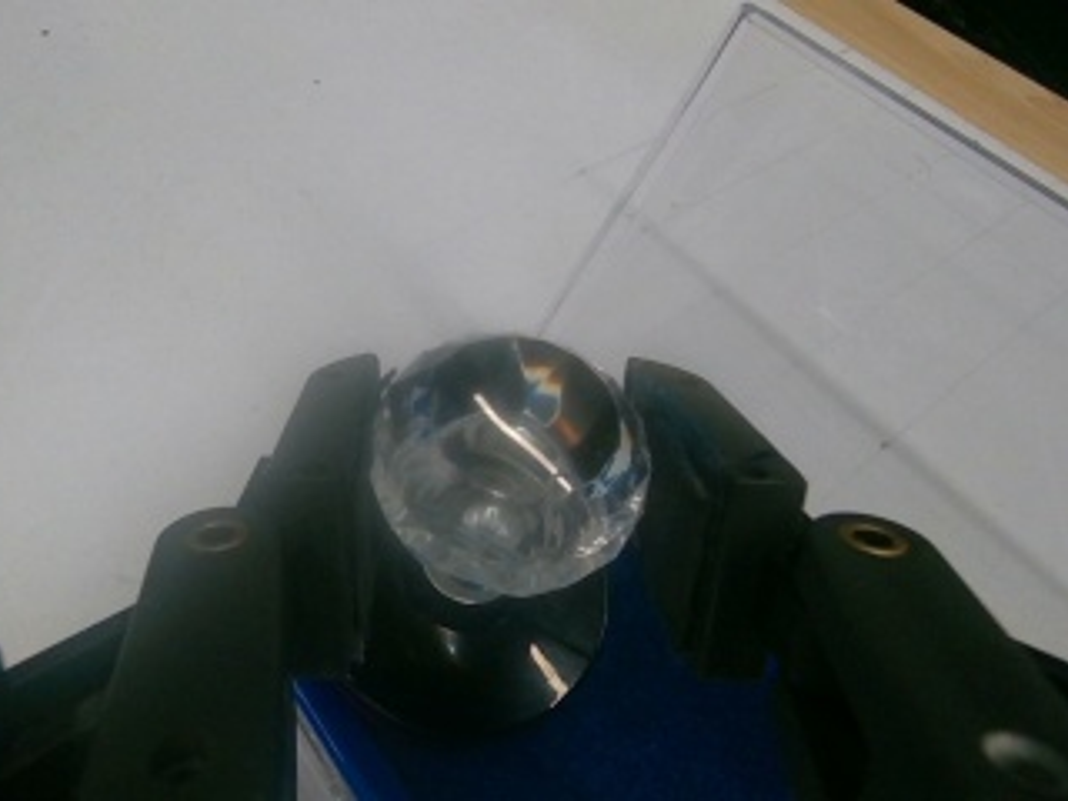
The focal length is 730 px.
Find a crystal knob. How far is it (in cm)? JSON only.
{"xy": [508, 465], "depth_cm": 8.5}
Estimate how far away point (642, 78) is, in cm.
26.7
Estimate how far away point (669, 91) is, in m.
0.26
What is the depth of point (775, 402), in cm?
19.1
